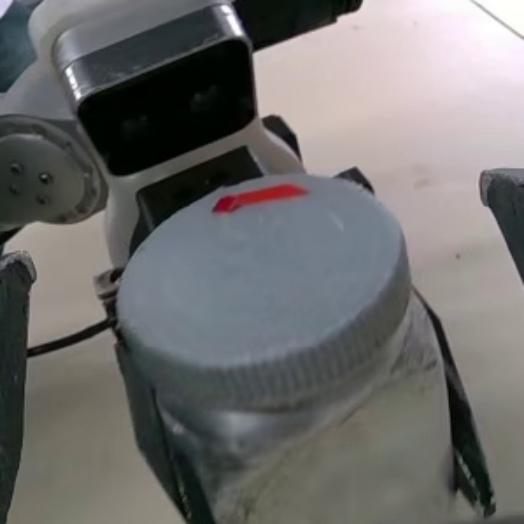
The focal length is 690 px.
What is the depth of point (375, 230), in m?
0.105
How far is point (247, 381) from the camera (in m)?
0.091
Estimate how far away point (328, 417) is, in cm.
9.5
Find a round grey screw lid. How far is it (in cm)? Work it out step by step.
Location: (267, 295)
Edge pixels: (121, 330), (405, 259)
Apparent size = sqrt((405 - 121)**2 + (330 - 259)**2) = 293 px
Actual size ~ 4.3 cm
Depth = focal length * actual size / apparent size = 690 * 4.3 / 293 = 10.1 cm
